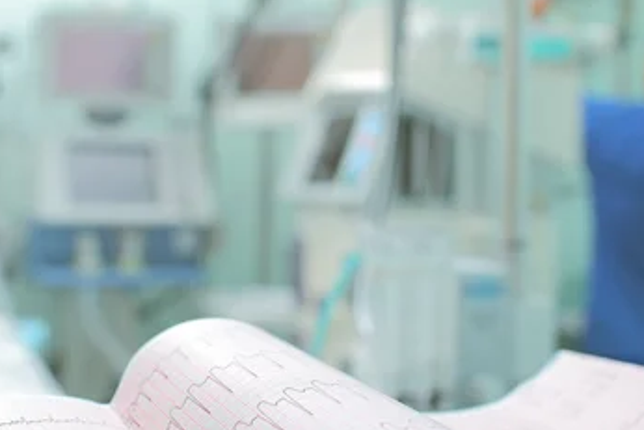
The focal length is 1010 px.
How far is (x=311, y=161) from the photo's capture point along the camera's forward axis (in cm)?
264

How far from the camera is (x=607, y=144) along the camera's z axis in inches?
98.4

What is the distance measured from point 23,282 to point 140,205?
2.57 ft

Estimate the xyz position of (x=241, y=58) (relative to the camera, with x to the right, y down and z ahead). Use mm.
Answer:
(-279, -538, 3479)

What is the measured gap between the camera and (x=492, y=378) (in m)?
1.74

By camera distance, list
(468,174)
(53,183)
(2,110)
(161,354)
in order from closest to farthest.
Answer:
1. (161,354)
2. (468,174)
3. (53,183)
4. (2,110)

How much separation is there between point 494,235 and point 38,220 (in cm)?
172

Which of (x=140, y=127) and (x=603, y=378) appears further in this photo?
(x=140, y=127)

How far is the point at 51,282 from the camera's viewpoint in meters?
3.18

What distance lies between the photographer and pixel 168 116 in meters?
3.70

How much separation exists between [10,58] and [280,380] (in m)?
3.51

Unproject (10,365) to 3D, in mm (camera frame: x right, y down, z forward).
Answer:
(-582, 282, 1860)

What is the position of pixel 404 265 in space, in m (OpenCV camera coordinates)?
(0.13, 0.08, 1.63)

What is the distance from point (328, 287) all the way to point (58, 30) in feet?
4.66

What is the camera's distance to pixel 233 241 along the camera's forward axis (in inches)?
170

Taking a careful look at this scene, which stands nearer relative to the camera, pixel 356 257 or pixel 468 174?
pixel 356 257

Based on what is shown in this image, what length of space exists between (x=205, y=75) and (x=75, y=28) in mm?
565

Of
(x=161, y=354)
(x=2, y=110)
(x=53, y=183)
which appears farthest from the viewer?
(x=2, y=110)

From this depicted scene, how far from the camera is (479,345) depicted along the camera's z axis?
5.83 feet

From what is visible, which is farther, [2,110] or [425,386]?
[2,110]

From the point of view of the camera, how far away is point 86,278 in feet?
10.5

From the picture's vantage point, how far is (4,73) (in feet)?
13.0

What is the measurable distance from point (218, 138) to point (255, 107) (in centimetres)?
102
